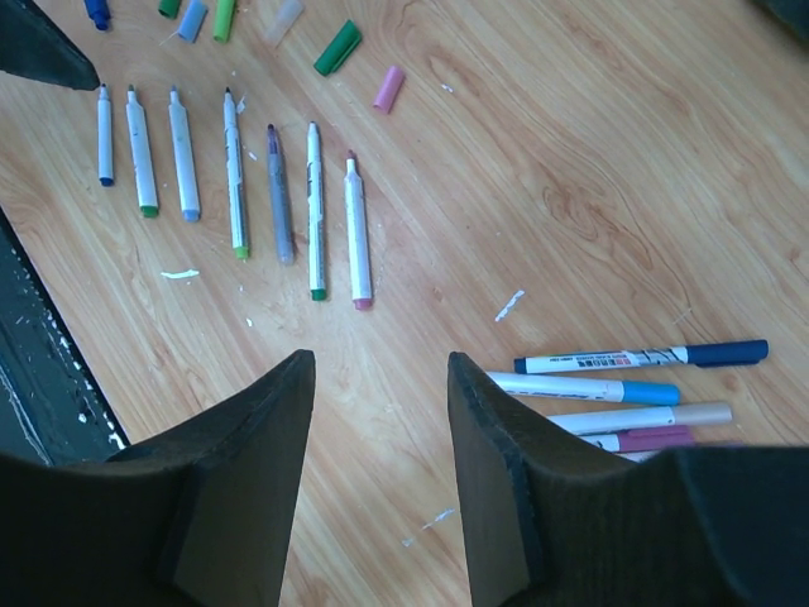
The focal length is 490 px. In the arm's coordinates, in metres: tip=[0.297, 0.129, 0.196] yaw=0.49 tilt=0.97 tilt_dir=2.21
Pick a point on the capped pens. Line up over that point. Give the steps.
Capped pens: pixel (594, 390)
Where the gripper would land: (448, 354)
Offset right in the picture ≈ 0.090 m
Offset up in the picture ≈ -0.021 m
Picture right, in the arm's axes = (cos(yaw), sin(yaw)) = (cos(0.49), sin(0.49)) = (0.882, 0.471)
Picture up, in the arm's axes = (-sin(yaw), cos(yaw)) = (-0.471, 0.882)
Move = offset right × picture right + offset up × picture up = 0.090 × (0.882, 0.471) + (-0.021) × (-0.471, 0.882) = (0.089, 0.024) m
New position = tip + move = (0.297, 0.129) + (0.089, 0.024) = (0.386, 0.153) m
Length of the move = √(0.089² + 0.024²) = 0.092 m
Lined up before moving (within 0.02 m)? 0.092 ≥ 0.02, so no
